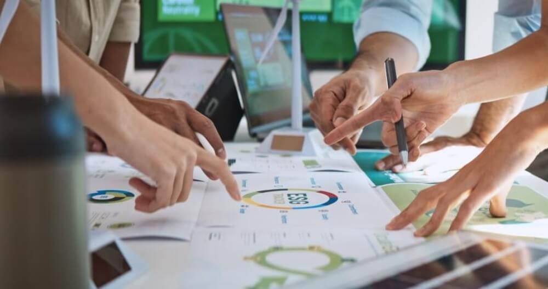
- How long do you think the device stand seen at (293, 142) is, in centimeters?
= 9
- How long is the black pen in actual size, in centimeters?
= 13
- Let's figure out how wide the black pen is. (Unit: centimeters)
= 1
